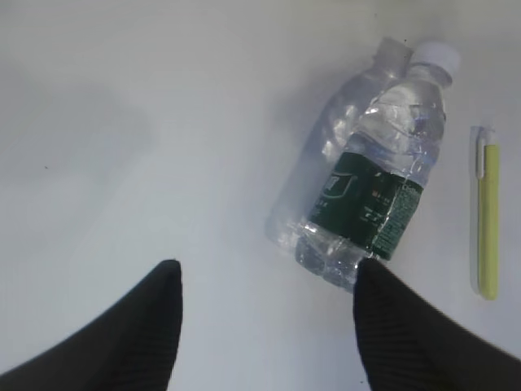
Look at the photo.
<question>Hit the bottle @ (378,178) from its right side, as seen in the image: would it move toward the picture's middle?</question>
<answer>Yes.</answer>
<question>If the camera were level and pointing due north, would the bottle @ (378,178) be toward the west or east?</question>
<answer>East.</answer>
